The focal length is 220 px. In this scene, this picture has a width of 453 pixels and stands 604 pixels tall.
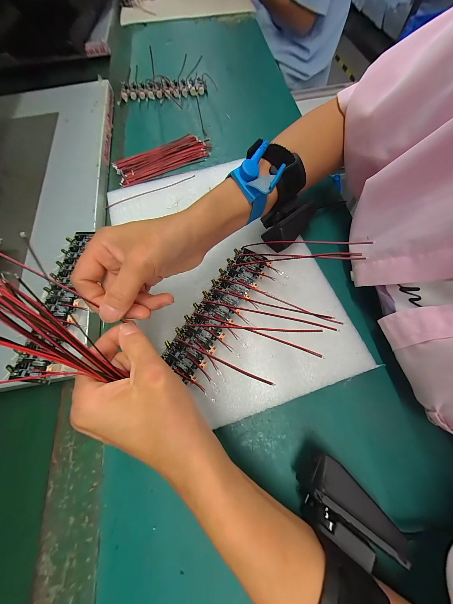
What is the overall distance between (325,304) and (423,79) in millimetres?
185

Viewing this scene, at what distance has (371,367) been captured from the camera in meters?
0.20

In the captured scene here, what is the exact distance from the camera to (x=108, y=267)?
164mm

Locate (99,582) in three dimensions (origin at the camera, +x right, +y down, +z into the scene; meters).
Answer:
(-0.093, 0.203, 0.169)

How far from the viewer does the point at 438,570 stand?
6.06 inches

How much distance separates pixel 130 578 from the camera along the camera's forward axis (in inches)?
6.60

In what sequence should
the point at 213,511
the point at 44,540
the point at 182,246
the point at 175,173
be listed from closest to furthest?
the point at 213,511 < the point at 182,246 < the point at 44,540 < the point at 175,173

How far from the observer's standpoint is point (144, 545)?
174mm

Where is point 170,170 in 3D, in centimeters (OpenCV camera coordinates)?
(-8.5, -20.1, 32.0)

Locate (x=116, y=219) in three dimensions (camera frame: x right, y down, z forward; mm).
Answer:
(-146, -111, 285)

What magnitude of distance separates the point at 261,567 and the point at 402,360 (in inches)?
6.72

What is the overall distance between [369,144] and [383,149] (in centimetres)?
1.3

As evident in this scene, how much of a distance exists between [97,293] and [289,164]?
0.20m

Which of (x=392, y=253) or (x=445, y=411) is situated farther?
(x=392, y=253)

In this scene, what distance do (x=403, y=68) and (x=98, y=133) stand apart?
38.7 centimetres

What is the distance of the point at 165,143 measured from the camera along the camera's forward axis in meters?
0.34

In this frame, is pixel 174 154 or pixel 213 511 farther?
pixel 174 154

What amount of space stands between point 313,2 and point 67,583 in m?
1.26

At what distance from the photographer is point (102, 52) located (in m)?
0.47

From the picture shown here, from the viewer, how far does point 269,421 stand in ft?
0.66

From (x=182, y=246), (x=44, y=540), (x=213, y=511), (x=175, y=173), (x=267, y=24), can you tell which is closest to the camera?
(x=213, y=511)

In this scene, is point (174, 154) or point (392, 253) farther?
point (174, 154)

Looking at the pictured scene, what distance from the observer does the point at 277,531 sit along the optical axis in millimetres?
123
